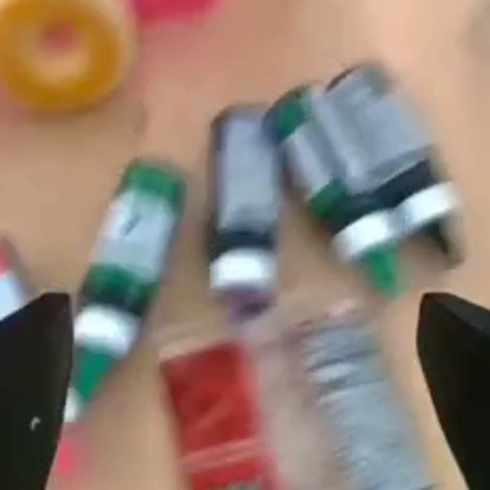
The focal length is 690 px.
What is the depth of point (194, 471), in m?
0.304
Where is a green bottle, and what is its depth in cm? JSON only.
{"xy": [130, 259], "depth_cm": 32.3}
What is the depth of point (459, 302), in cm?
10.1
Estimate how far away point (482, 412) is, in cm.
8.9
